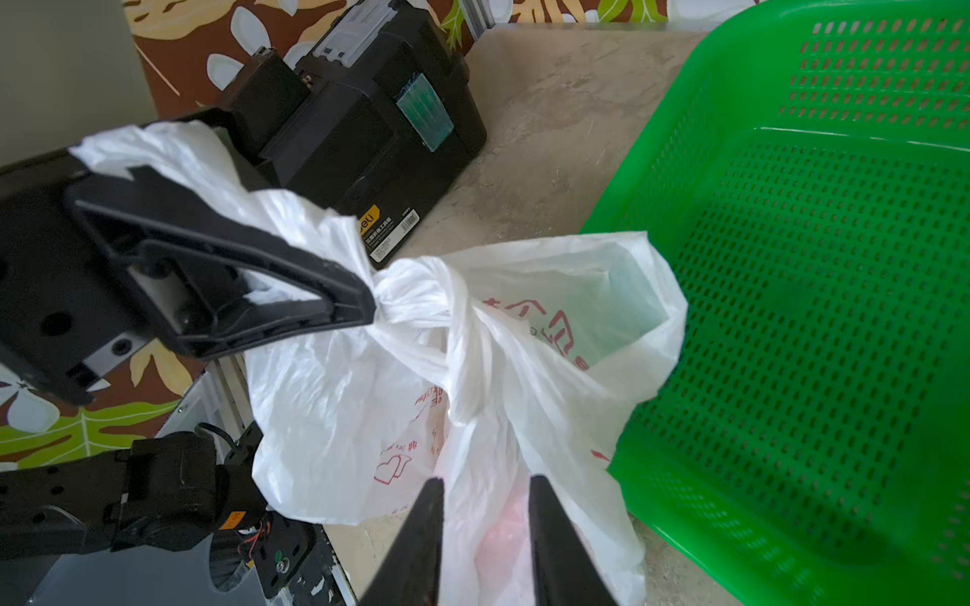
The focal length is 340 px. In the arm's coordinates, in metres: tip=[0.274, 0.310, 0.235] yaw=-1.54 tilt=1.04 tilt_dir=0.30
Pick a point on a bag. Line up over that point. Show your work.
Bag: at (503, 364)
Where the gripper would land: (601, 505)
Gap right in the image ≈ 0.007 m, after correcting for the viewing angle (in raw pixels, the point is left of the landing spot)
Gap up in the image ≈ 0.034 m
Image right, in the arm's axes = (cos(yaw), sin(yaw)) = (cos(-1.54), sin(-1.54)) = (0.031, -1.000)
Image up, in the arm's axes = (-sin(yaw), cos(yaw)) = (1.000, 0.031)
Move = gap right * image right + gap up * image up = 0.007 * (0.031, -1.000) + 0.034 * (1.000, 0.031) = (0.034, -0.006) m
Target = tip + move = (0.274, 0.310) + (0.034, -0.006) = (0.308, 0.304) m
Length of the move = sqrt(0.034^2 + (-0.006)^2) = 0.035 m
Lined up before moving (within 0.02 m)? 0.035 >= 0.02, so no
